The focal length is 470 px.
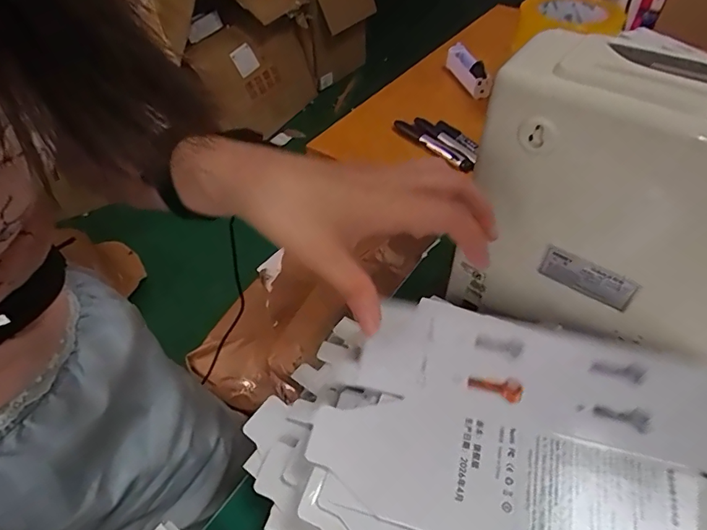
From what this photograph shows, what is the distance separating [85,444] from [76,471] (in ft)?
0.062

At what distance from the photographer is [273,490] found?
1.006 ft

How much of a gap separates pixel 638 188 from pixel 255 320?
3.211ft

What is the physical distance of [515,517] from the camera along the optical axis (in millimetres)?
252

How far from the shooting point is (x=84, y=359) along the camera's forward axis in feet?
1.135

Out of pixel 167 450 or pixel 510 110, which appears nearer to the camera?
pixel 510 110

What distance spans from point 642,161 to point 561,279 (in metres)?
0.097

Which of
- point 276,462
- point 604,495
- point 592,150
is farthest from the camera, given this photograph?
point 276,462

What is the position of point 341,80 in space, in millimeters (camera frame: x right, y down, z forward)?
(-57, -874, 2205)

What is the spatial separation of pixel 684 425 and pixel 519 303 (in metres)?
0.130

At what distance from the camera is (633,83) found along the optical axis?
0.243 meters

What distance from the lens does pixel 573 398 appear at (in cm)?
28.3

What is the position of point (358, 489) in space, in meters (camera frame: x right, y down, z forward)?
(0.003, 0.127, 0.266)

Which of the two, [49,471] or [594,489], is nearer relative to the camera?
[594,489]

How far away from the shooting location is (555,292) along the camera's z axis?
340 millimetres

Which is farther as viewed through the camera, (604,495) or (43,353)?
(43,353)

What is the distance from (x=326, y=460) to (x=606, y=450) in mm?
158

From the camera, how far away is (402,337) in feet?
1.061

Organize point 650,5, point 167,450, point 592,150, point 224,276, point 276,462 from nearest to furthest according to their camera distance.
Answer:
point 592,150 < point 276,462 < point 167,450 < point 224,276 < point 650,5

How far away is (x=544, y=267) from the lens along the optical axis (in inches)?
13.15

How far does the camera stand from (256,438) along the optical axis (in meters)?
0.334

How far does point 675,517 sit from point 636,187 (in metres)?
0.180

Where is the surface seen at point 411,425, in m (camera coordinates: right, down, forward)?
(0.035, 0.098, 0.287)
